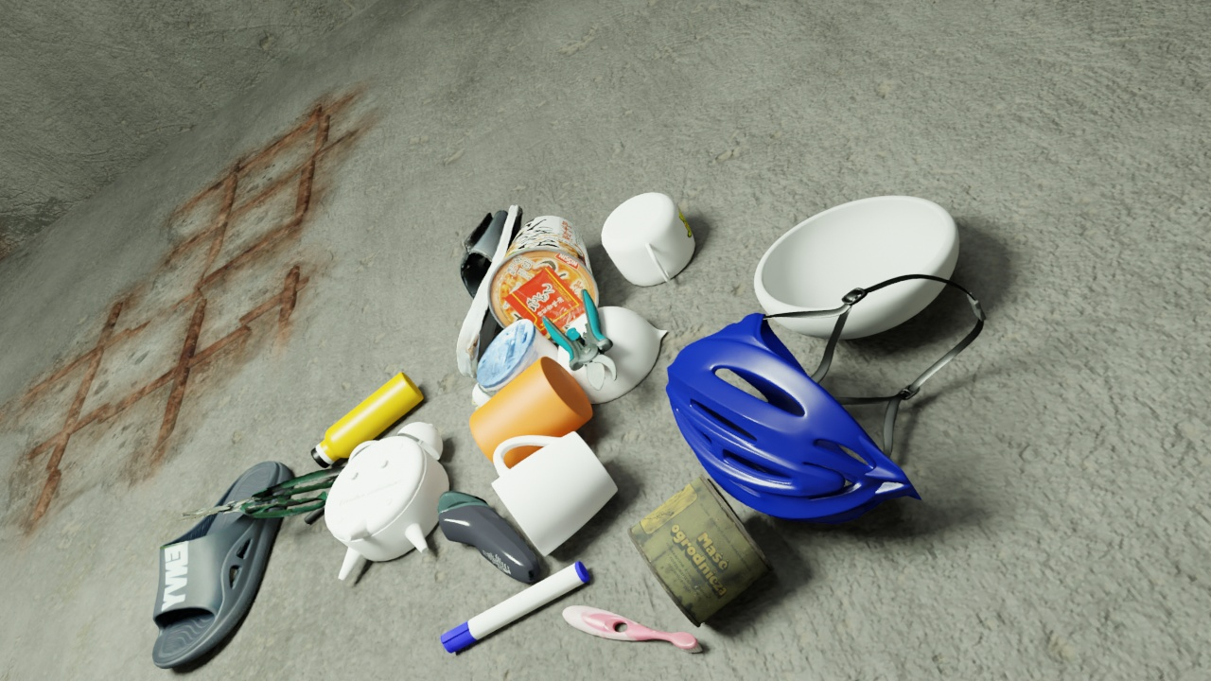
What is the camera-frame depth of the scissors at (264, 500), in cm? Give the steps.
Edge pixels: (185, 517), (343, 465)
Actual size parallel to the image plane ≈ 19.1 cm
Size in pixels = √((343 - 185)² + (517 - 465)²) = 166 px
Focal length ≈ 870 px
Distance = focal length · actual size / size in pixels = 870 · 19.1 / 166 = 100.1 cm
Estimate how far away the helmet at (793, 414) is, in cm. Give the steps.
Edge pixels: (676, 356), (959, 354)
Actual size parallel to the image plane ≈ 21.8 cm
Size in pixels = √((959 - 676)² + (356 - 354)²) = 283 px
Distance = focal length · actual size / size in pixels = 870 · 21.8 / 283 = 67.0 cm
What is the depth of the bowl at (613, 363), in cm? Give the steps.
Edge pixels: (664, 330), (591, 403)
Actual size parallel to the image plane ≈ 10.8 cm
Size in pixels = √((664 - 591)² + (403 - 330)²) = 103 px
Distance = focal length · actual size / size in pixels = 870 · 10.8 / 103 = 91.2 cm
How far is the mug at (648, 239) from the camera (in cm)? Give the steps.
Edge pixels: (620, 204), (670, 281)
Actual size parallel to the image plane ≈ 10.3 cm
Size in pixels = √((670 - 620)² + (281 - 204)²) = 92 px
Distance = focal length · actual size / size in pixels = 870 · 10.3 / 92 = 97.4 cm
